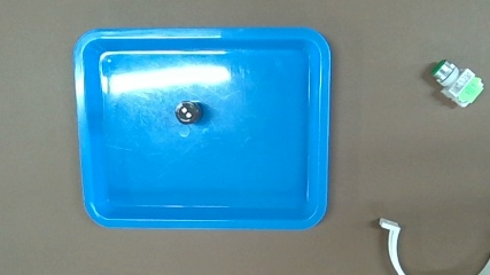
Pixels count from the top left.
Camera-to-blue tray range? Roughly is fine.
0.62 meters.
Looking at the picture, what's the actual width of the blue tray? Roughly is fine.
0.33 meters.
